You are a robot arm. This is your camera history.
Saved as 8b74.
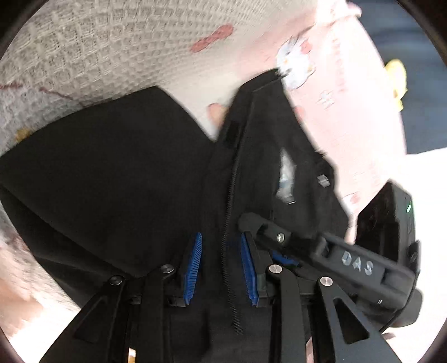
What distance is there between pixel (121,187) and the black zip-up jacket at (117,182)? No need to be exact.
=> 6 mm
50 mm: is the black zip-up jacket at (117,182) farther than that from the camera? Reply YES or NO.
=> YES
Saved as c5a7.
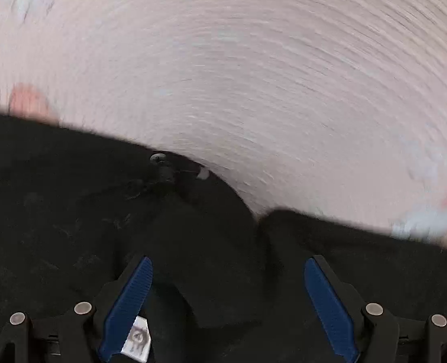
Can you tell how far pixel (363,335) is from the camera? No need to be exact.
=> 60 mm
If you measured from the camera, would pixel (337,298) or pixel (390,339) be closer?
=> pixel (390,339)
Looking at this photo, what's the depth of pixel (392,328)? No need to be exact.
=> 55 mm
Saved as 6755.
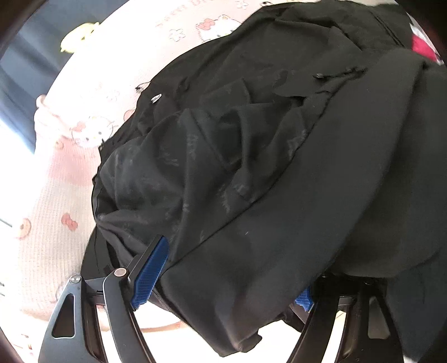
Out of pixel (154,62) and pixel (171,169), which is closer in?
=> pixel (171,169)
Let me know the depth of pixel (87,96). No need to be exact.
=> 432 mm
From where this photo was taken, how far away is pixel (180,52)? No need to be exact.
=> 463 mm
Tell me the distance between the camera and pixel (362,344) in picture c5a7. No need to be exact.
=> 56 mm
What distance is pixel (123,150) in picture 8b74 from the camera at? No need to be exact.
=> 133 mm
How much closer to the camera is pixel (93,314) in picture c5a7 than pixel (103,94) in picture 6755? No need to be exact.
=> 386 mm
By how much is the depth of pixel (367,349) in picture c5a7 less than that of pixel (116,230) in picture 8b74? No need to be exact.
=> 69 mm
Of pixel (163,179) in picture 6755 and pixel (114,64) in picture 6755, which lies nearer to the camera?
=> pixel (163,179) in picture 6755
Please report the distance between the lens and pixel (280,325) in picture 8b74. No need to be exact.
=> 45 mm
